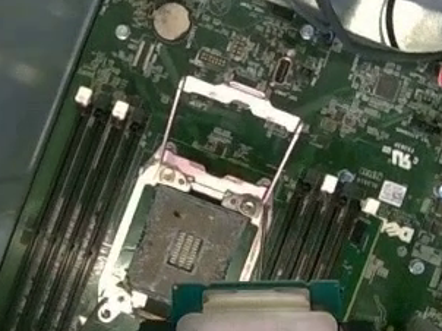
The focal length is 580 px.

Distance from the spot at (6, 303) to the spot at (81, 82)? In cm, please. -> 12.5
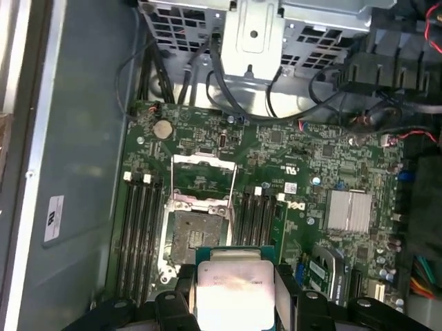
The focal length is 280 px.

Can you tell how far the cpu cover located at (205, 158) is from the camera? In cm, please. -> 25.1
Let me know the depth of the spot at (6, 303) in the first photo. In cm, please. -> 31.8
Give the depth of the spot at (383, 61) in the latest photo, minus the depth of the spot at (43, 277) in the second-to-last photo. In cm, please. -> -9.2
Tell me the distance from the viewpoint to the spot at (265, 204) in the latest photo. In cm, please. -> 29.1
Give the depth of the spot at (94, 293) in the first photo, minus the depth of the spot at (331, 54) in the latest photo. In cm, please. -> 4.8
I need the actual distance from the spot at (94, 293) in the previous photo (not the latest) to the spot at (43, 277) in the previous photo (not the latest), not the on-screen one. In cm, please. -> 2.9
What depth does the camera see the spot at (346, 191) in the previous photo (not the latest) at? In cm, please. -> 29.8
